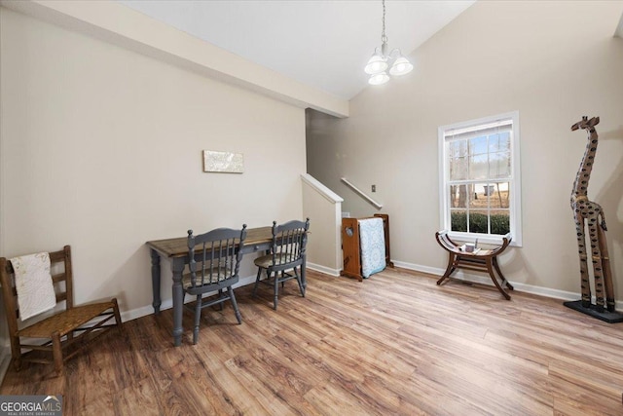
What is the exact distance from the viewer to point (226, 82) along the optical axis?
3131 millimetres

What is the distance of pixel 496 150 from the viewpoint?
311 centimetres

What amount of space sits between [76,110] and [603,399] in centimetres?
417

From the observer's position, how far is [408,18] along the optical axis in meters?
3.19

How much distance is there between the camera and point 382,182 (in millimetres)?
4094

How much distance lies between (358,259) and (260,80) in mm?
2709

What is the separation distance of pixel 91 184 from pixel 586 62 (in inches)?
192

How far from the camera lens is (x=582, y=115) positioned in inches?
99.1

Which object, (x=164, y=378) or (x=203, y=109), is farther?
(x=203, y=109)

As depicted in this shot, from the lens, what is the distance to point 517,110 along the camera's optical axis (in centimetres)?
287

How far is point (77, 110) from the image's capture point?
84.7 inches

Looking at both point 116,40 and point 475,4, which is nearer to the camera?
point 116,40

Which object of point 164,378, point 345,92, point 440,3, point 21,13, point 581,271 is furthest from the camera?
point 345,92

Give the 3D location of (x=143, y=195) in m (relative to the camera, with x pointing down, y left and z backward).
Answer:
(-0.13, 1.68, -2.51)

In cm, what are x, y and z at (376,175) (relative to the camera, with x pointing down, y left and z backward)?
(-53, -108, -417)

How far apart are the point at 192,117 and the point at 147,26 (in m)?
0.85

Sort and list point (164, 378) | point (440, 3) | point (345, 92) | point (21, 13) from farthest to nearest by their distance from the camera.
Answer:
point (345, 92)
point (440, 3)
point (21, 13)
point (164, 378)

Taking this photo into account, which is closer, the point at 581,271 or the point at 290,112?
the point at 581,271

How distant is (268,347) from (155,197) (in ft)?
6.09

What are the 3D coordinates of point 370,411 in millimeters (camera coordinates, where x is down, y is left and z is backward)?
(1104, -320, -1360)

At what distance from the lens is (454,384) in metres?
1.54

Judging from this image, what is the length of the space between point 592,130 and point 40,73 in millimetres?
4692

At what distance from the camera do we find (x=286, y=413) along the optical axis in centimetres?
136
